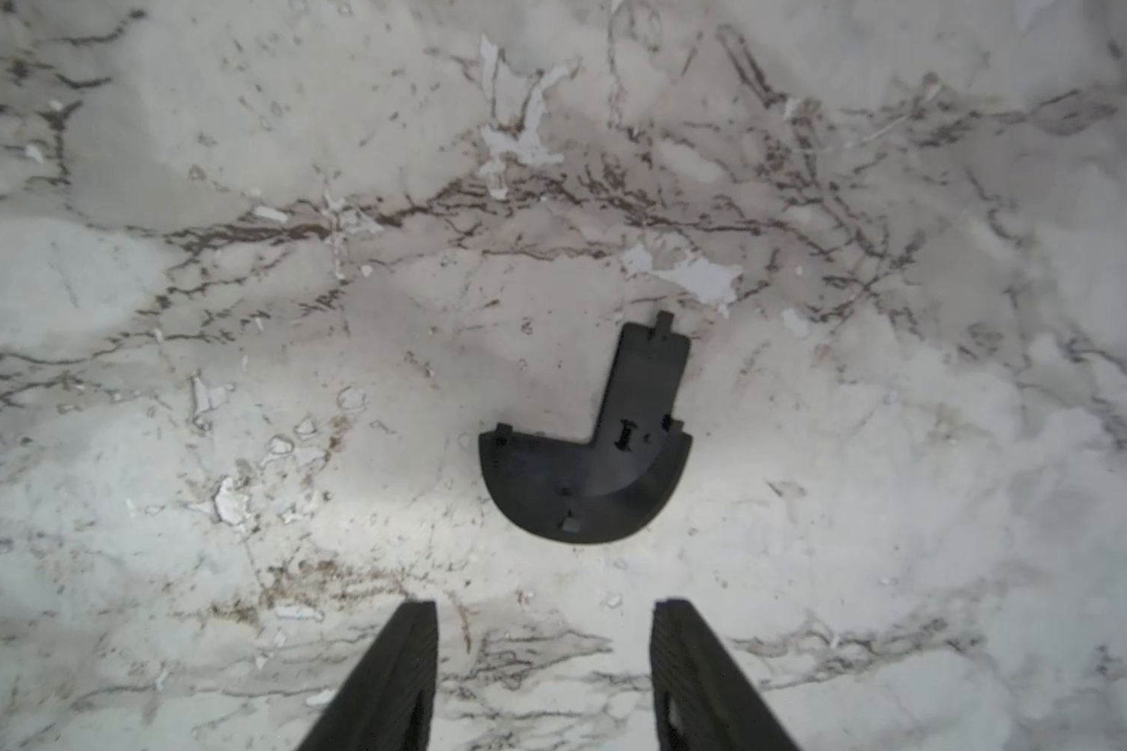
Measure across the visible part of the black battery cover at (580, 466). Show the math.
Actual size ≈ 5.2 cm
Opposite edges: (509, 520), (677, 393)
Apparent size = √((677 - 509)² + (520 - 393)²) = 211 px
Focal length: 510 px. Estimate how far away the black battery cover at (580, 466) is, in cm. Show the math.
Depth = focal length · actual size / apparent size = 510 · 5.2 / 211 = 12.6 cm
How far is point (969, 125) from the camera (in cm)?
13.1
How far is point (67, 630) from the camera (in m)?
0.115
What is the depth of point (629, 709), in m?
0.155
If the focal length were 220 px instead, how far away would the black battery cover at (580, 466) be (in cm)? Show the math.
Depth = focal length · actual size / apparent size = 220 · 5.2 / 211 = 5.4 cm
